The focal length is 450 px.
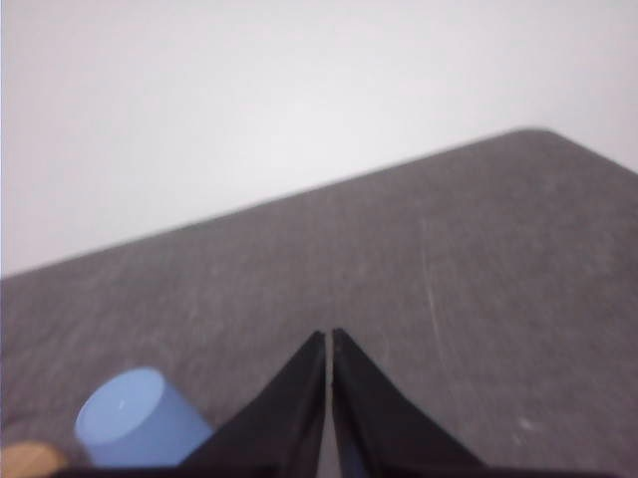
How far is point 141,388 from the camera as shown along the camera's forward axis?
0.288 m

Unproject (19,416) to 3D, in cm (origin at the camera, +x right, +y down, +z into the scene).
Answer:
(-31.6, 18.4, 46.2)

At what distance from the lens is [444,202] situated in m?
0.615

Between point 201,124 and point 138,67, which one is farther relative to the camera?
point 201,124

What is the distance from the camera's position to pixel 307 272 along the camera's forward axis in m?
0.554

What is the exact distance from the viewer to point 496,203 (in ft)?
1.890

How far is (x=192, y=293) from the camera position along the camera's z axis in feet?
1.910

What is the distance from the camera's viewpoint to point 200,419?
31.7 centimetres

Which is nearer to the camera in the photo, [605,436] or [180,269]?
[605,436]

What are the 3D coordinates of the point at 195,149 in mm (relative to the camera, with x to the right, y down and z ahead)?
(-212, -141, 727)

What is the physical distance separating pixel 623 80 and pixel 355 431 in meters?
0.820

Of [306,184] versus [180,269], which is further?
[306,184]

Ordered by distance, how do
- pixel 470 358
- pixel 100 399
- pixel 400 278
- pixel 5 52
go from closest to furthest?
1. pixel 100 399
2. pixel 470 358
3. pixel 400 278
4. pixel 5 52

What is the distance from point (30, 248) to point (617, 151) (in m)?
1.017

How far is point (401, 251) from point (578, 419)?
268 mm

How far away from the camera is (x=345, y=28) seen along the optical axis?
0.652m

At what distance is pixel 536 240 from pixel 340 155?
1.184ft

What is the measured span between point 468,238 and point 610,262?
0.144 m

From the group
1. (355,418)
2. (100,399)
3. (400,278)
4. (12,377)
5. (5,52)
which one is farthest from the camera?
(5,52)

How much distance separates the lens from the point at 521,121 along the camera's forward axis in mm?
740

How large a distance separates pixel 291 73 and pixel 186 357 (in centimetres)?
43.6

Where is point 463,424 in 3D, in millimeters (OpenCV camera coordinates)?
(98, 135, 327)

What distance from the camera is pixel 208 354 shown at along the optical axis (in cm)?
47.0
